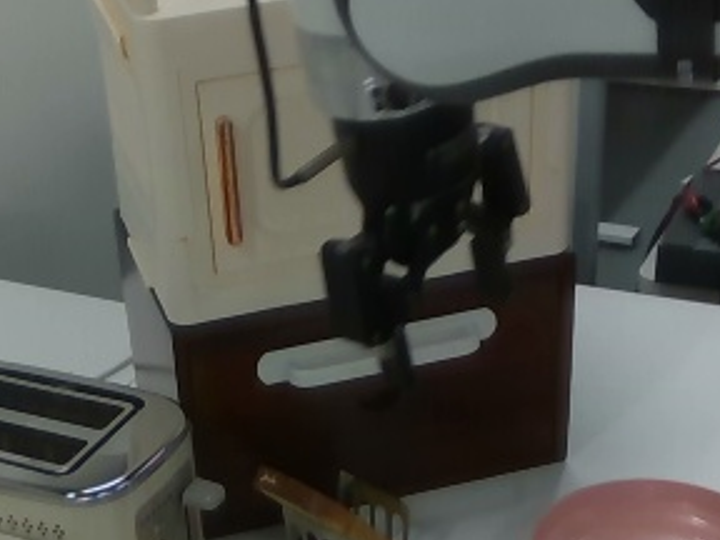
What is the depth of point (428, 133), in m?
0.782
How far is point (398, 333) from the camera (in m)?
0.851
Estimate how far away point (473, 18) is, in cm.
60.5
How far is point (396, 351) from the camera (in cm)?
86.3
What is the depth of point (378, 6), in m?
0.617
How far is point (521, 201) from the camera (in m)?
0.893
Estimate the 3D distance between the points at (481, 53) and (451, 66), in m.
0.014
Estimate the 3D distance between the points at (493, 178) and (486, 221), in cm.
3.4
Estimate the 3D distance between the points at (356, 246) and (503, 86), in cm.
18.8
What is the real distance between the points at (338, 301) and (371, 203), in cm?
5.6
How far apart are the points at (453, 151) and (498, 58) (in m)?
0.178
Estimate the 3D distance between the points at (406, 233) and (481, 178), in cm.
9.2
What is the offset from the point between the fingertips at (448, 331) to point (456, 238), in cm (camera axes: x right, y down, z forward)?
-0.2, -4.9, -4.2
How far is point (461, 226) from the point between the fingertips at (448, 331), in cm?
7.1
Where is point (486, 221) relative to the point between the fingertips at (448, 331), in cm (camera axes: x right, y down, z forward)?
1.6, -6.0, -3.8
